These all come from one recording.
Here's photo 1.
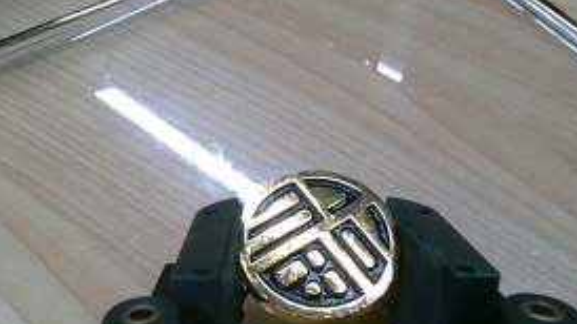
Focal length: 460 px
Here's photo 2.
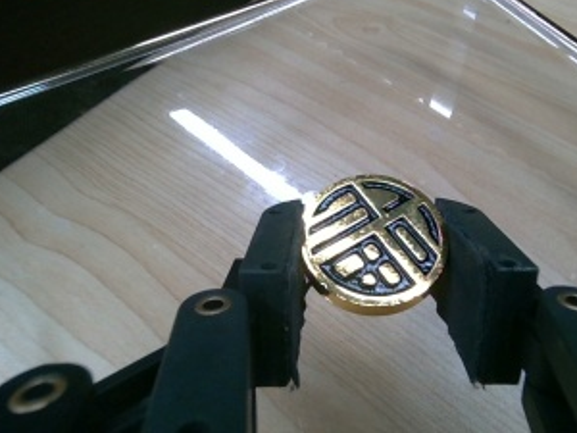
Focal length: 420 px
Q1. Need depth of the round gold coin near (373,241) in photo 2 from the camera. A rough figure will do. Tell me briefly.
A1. The round gold coin near (373,241) in photo 2 sits about 8 cm away.

